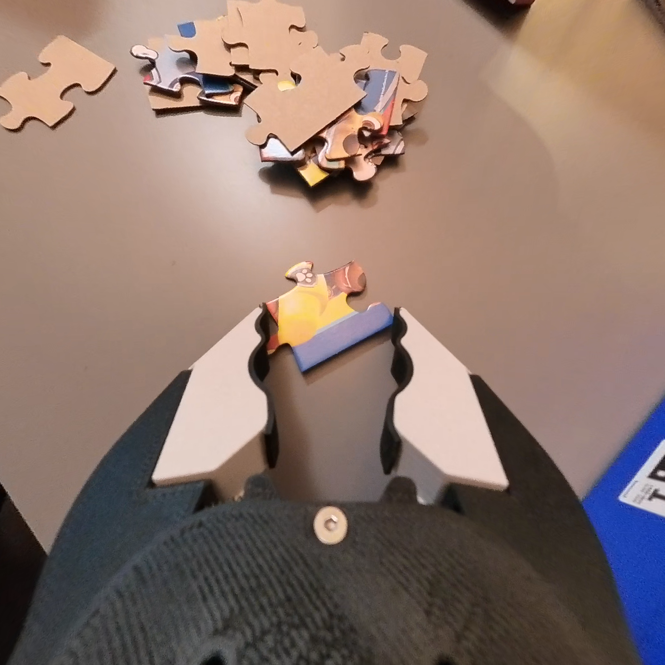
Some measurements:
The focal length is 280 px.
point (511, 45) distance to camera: 20 centimeters
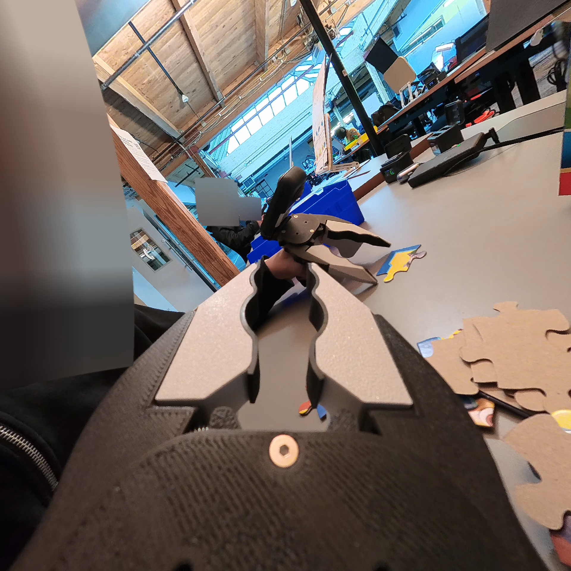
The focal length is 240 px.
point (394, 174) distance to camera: 66 centimeters
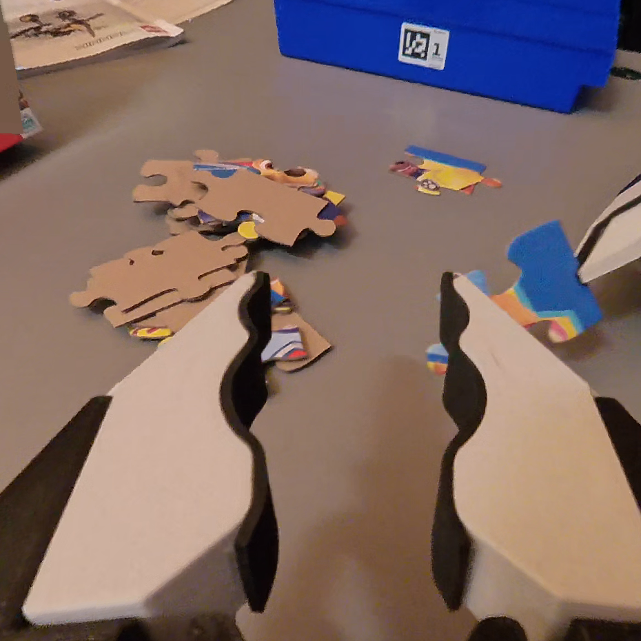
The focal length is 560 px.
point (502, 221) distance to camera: 33 centimeters
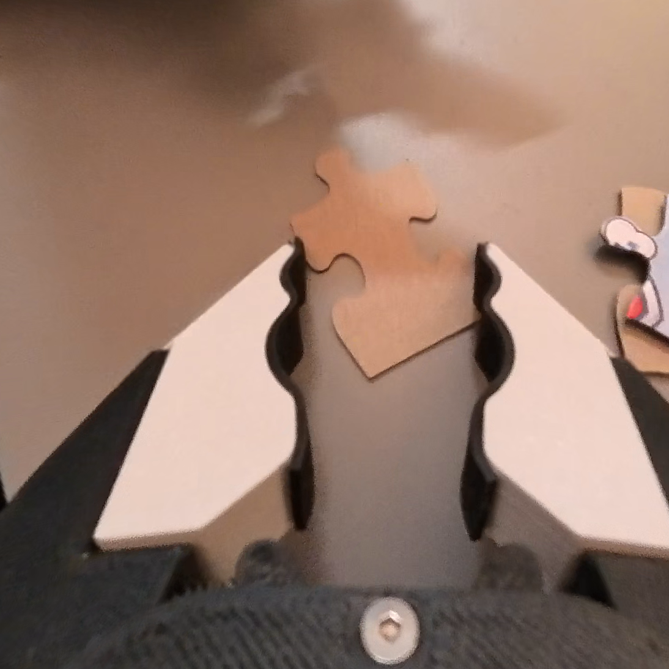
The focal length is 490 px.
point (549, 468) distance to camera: 7 centimeters
